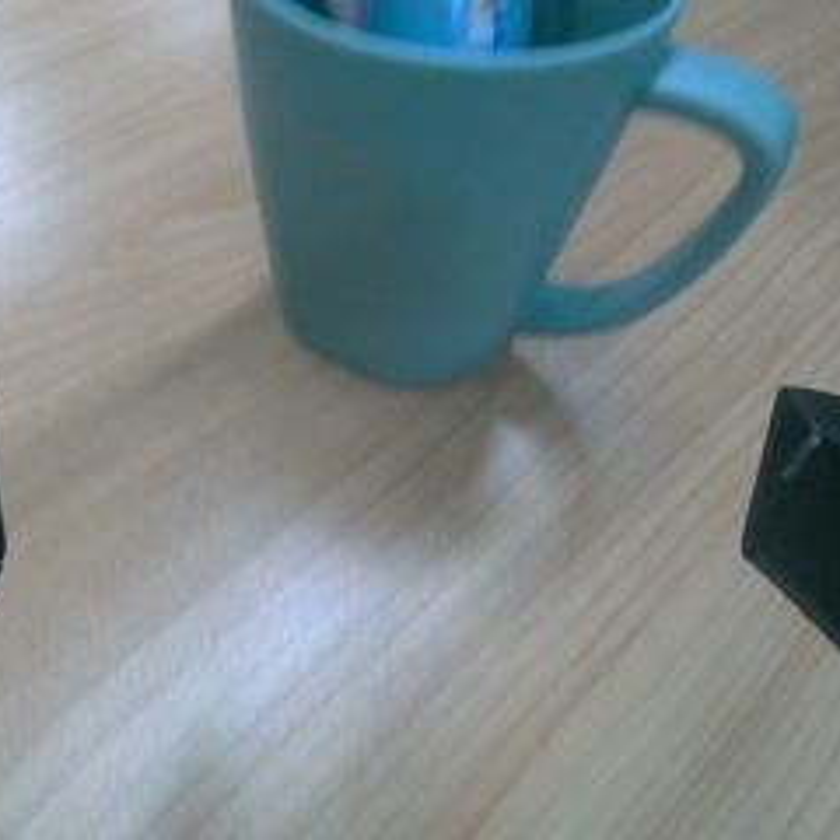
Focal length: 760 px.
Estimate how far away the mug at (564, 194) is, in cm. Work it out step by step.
Physical size ≈ 10.3 cm
Edges: (260, 194), (771, 194)
Apparent size = 771 - 260 = 511 px
Distance from the camera = focal length * physical size / apparent size = 760 * 10.3 / 511 = 15.3 cm
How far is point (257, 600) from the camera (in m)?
0.175
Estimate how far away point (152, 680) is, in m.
0.165
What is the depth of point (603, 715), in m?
0.163
